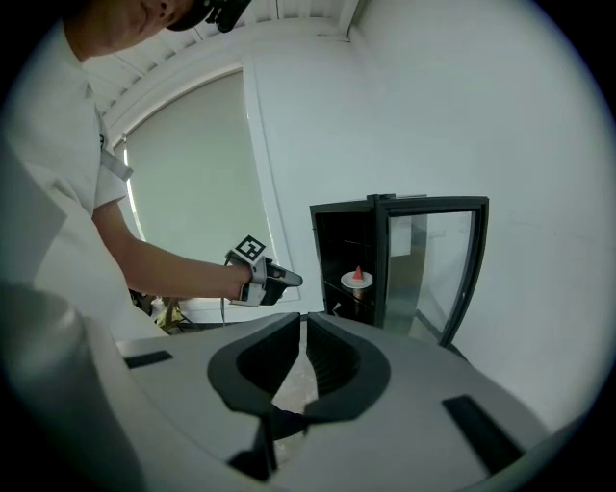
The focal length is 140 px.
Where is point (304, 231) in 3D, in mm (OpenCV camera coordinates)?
(-27, -103, 1082)

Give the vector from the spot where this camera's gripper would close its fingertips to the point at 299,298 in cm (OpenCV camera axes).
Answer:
(-6.9, 42.8, 115.2)

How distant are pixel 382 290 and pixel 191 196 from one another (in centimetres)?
146.9

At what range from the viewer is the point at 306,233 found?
108.9 cm

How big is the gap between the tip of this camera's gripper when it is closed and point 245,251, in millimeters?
247

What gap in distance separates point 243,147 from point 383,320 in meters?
1.320

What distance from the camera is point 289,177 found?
3.161ft

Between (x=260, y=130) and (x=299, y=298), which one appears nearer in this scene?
(x=260, y=130)

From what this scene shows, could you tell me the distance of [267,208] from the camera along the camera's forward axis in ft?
3.355

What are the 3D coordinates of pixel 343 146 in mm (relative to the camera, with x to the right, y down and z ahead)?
(248, -700, 905)

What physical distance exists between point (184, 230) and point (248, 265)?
1.284m

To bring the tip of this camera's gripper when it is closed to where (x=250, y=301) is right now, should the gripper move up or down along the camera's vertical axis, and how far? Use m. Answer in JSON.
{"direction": "down", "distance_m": 0.075}

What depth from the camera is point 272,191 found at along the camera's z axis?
0.989 m

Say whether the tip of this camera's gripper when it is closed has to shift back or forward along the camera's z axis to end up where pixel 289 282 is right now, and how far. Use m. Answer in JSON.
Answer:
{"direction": "forward", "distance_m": 0.251}

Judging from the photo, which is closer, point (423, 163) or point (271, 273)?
point (271, 273)

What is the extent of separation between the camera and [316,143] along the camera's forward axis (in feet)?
2.951

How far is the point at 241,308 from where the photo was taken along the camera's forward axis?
1296 mm

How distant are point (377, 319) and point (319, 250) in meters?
0.396

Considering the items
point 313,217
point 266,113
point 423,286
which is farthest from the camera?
point 266,113

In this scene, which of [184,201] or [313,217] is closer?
[313,217]

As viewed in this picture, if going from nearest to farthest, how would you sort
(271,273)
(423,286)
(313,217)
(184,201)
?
1. (271,273)
2. (423,286)
3. (313,217)
4. (184,201)

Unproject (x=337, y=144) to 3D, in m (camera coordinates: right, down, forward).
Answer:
(0.206, -0.711, 0.901)

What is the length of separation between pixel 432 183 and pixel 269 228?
1.340m

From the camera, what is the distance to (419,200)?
297mm

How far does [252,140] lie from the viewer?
0.879 m

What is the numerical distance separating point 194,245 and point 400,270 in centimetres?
151.5

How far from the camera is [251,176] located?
982mm
